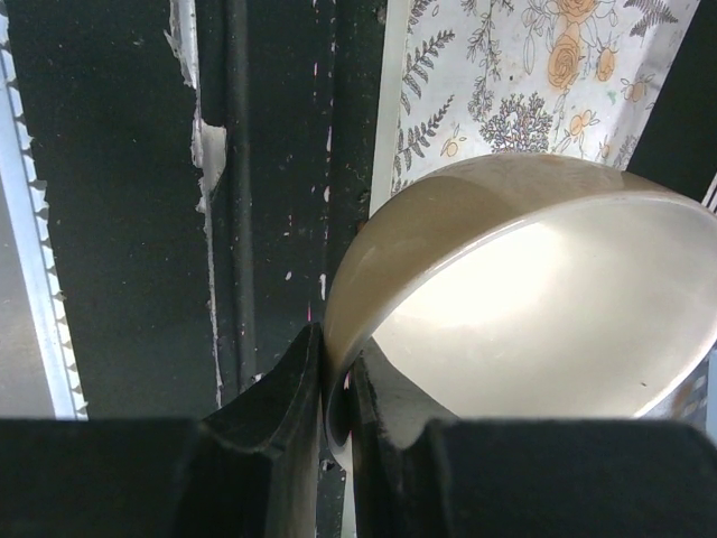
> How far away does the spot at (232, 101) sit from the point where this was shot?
19.1 cm
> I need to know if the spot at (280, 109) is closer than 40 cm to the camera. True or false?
true
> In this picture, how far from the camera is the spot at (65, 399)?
19.6 cm
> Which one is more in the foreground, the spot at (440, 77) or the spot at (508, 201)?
the spot at (508, 201)
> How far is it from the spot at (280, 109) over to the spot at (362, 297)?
12.5 cm
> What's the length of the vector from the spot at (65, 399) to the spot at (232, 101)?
14.2 cm
